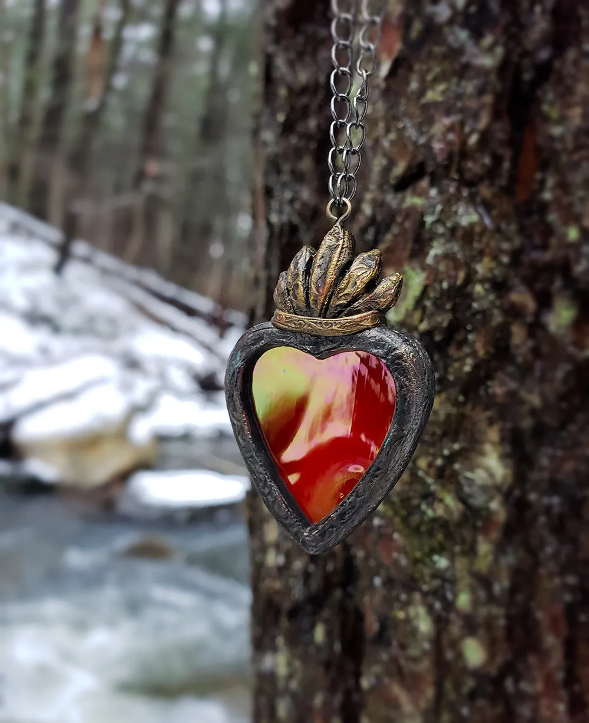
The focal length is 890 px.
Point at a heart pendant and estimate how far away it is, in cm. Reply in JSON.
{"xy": [329, 395], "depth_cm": 15.0}
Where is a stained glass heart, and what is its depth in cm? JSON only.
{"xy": [323, 420], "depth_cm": 15.1}
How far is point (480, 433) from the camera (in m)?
0.18
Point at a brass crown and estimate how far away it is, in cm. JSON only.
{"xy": [336, 281], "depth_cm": 14.6}
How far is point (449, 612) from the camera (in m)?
0.19
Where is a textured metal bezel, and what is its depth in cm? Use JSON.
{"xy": [390, 453], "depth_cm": 14.4}
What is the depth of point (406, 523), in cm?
18.8
